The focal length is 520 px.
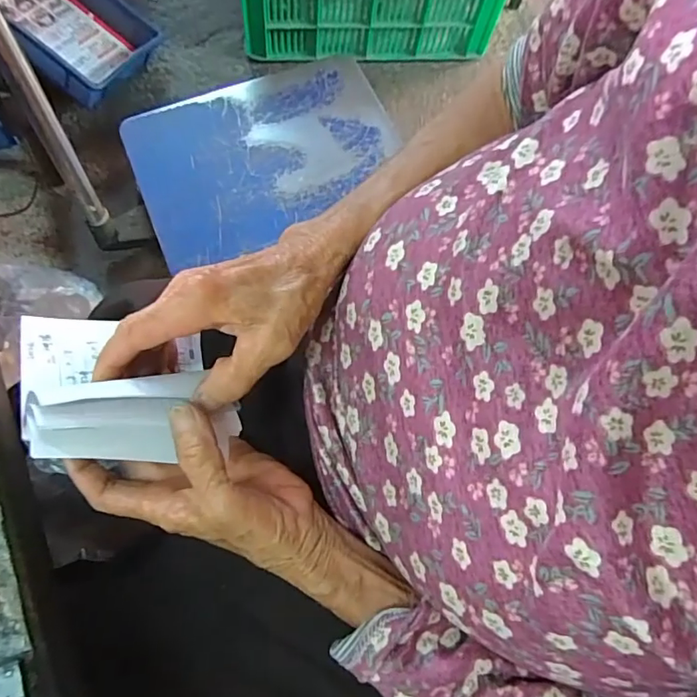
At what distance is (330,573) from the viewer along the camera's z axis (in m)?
0.256

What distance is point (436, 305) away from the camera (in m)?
0.246

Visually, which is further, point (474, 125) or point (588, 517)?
point (474, 125)

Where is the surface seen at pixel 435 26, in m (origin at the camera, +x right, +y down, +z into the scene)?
(0.191, -0.739, 1.321)

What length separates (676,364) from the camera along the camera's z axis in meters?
0.165

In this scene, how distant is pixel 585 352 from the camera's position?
0.665 ft

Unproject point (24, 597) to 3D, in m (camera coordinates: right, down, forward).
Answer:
(-0.164, 0.126, 0.238)

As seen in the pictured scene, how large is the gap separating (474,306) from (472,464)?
0.219 feet

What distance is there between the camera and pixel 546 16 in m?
0.292

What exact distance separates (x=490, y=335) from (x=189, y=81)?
1.403 meters

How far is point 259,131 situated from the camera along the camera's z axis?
109.5 cm

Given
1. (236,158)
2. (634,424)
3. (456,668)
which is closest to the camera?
(634,424)

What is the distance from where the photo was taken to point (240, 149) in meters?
1.072

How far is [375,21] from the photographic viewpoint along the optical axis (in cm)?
129.6

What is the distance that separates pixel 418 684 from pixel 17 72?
0.879m

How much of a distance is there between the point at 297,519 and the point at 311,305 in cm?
11.0

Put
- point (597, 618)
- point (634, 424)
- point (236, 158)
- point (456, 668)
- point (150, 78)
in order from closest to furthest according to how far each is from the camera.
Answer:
1. point (634, 424)
2. point (597, 618)
3. point (456, 668)
4. point (236, 158)
5. point (150, 78)

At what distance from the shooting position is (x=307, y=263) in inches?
10.94

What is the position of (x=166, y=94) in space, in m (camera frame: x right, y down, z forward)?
(-0.462, -0.629, 1.330)

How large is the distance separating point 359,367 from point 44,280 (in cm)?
99.2

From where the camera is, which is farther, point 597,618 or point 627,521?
point 597,618

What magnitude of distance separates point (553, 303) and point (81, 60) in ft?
4.611
